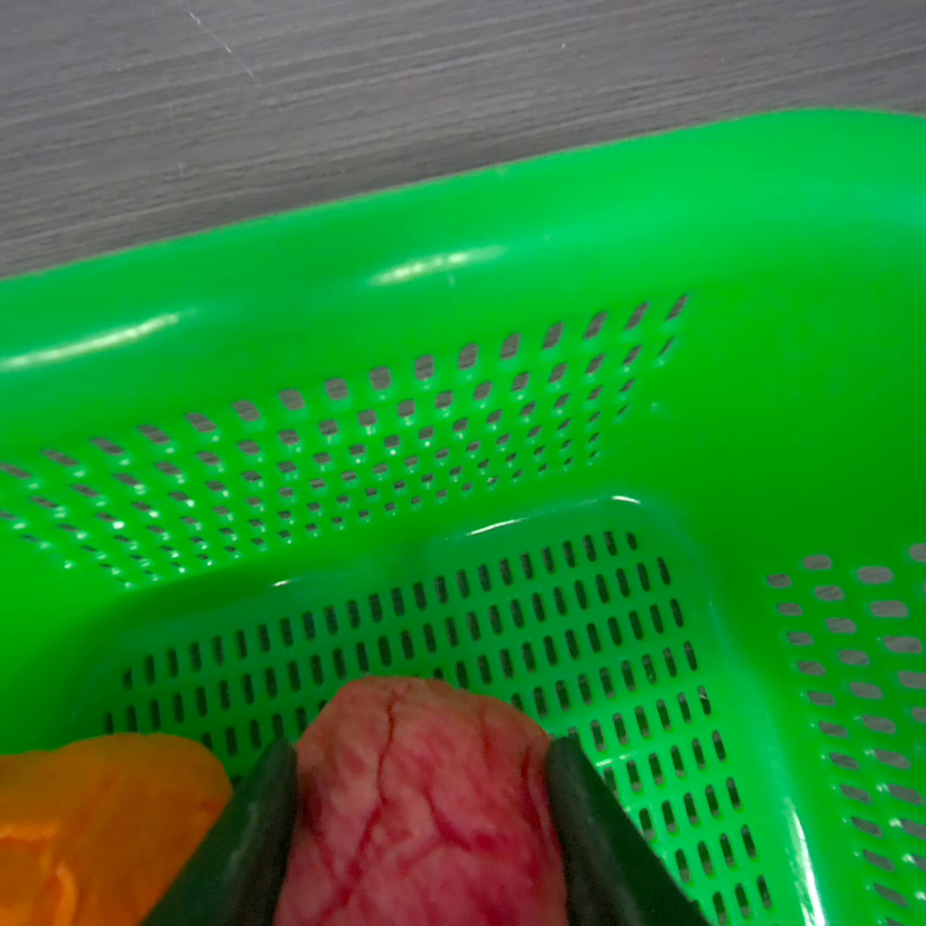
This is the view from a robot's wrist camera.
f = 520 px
(1) Would the round orange fruit @ x=59, y=826 be on the right or left hand side of a person looking over the camera's shoulder? Answer in JSON.
Solution: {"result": "left"}
(2) To get the round orange fruit @ x=59, y=826 more centred, should the arm rotate the camera a bit right? Answer in JSON.
Solution: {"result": "no"}
